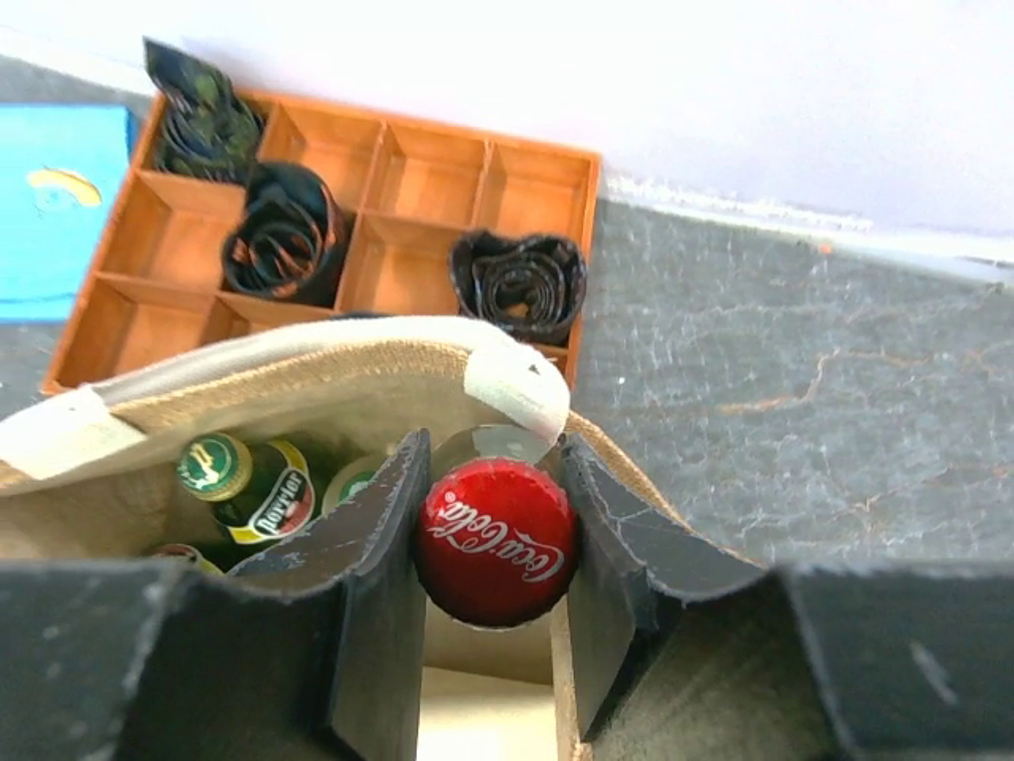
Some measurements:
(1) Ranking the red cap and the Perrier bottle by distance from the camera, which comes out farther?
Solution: Perrier bottle
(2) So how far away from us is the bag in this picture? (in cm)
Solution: 21.2
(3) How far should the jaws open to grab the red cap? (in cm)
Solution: 2.8
